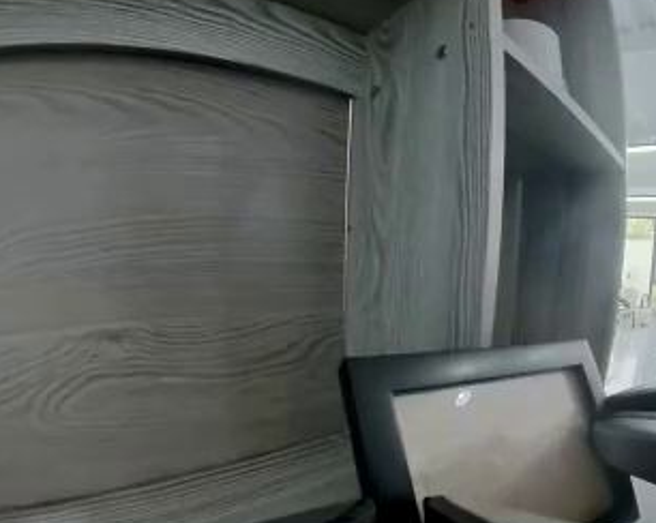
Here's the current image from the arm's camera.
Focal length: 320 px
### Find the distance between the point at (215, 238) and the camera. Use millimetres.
The camera is separated from the point at (215, 238) by 216 mm.

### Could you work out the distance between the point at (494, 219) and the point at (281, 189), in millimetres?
The point at (281, 189) lies at a distance from the point at (494, 219) of about 146 mm.

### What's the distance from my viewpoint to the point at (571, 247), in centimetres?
The point at (571, 247) is at a depth of 30.9 cm.

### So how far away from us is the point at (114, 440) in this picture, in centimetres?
The depth of the point at (114, 440) is 17.7 cm.

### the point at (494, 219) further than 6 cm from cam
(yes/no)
yes

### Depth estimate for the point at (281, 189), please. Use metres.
Measured from the camera, the point at (281, 189) is 0.236 m away.

